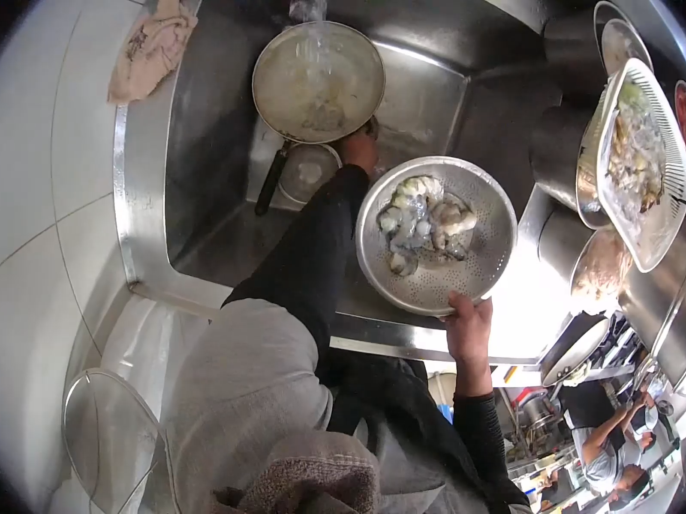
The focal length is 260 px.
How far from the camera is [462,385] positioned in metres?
0.345

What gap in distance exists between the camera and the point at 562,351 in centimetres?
46.8

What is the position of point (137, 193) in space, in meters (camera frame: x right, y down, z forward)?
(-0.313, -0.097, 0.302)

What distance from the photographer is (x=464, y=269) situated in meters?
0.393

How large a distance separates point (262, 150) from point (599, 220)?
73.0 cm

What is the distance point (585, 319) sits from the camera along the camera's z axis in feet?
1.332

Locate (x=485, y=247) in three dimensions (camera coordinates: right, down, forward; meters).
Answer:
(0.220, -0.015, 0.366)

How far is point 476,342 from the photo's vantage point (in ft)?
1.068

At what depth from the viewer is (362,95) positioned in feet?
1.631

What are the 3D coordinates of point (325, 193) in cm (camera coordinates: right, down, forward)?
(-3.0, -10.9, 44.5)

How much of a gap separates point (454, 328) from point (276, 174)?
0.475m

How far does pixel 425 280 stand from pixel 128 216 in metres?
0.501

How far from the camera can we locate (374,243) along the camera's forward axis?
39.3 cm

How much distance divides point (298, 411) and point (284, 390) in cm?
1.5

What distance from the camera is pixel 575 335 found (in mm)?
435

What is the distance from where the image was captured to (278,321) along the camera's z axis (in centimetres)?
18.9
